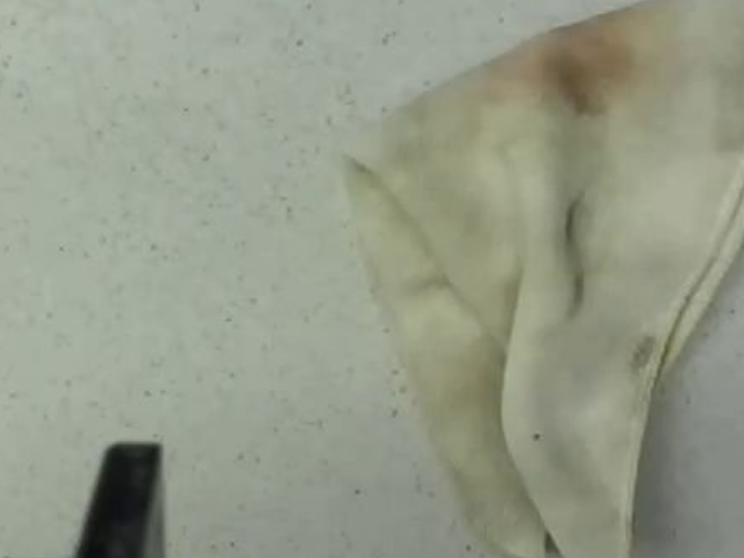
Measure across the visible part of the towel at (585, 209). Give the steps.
Physical span ≈ 14.5 cm
Edges: (382, 125), (726, 267)
Span in the image = √((726 − 382)² + (267 − 125)²) = 372 px
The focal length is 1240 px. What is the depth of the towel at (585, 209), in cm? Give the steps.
Depth = focal length × physical span / span in the image = 1240 × 14.5 / 372 = 48.3 cm
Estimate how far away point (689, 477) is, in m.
0.506
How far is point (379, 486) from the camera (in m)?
0.511
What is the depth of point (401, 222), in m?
0.477
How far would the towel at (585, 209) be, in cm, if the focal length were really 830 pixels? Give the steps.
Depth = focal length × physical span / span in the image = 830 × 14.5 / 372 = 32.4 cm
